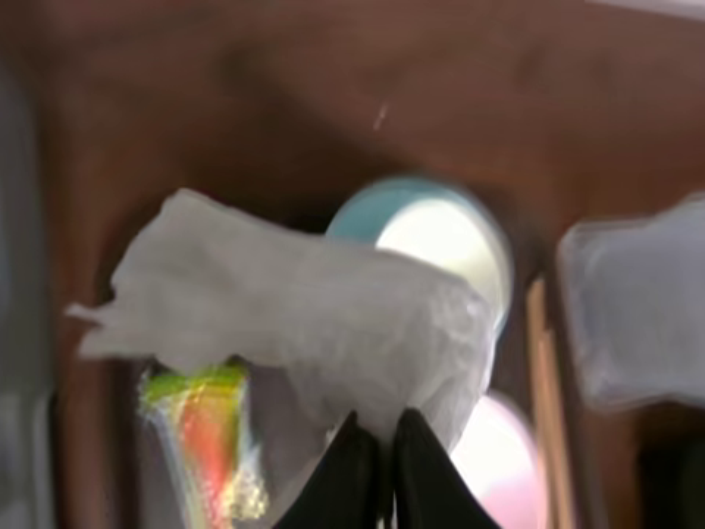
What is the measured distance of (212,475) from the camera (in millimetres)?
254

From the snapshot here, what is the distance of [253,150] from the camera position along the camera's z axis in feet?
1.006

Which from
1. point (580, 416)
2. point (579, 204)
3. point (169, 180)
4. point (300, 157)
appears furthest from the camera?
point (579, 204)

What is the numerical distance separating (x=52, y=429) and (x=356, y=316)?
219 millimetres

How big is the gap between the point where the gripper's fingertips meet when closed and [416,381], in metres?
0.014

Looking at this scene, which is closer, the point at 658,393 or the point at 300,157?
the point at 300,157

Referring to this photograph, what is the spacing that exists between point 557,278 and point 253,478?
0.260 metres

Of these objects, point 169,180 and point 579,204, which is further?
point 579,204

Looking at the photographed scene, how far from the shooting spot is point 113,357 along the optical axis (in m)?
0.255

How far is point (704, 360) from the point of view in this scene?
0.399m

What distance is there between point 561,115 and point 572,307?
6.50 inches

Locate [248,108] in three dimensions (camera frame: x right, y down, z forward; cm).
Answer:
(-6.7, -10.1, 31.1)

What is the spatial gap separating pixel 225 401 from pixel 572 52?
0.405 meters

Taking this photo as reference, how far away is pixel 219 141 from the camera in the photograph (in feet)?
0.986

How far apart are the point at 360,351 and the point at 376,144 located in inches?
10.27

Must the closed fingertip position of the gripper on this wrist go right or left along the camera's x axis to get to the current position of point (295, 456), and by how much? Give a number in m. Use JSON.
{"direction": "left", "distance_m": 0.035}

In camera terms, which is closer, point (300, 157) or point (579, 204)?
point (300, 157)

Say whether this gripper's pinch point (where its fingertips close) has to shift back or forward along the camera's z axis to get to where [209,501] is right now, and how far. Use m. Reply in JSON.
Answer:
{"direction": "forward", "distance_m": 0.159}

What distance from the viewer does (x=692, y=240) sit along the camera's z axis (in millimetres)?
419

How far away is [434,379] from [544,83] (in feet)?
1.246

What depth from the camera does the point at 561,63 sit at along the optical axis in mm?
409

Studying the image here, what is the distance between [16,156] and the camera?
245 mm

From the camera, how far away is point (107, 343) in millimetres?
255

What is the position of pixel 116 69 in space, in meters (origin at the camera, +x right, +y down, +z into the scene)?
(-0.140, -0.116, 0.289)

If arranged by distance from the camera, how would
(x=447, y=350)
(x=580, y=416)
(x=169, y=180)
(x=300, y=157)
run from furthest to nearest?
(x=580, y=416) > (x=300, y=157) > (x=169, y=180) > (x=447, y=350)

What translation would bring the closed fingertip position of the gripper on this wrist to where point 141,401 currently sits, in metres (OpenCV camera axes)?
(-0.116, 0.039, 0.163)

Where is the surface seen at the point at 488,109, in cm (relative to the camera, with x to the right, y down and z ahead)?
(10.9, -12.4, 37.5)
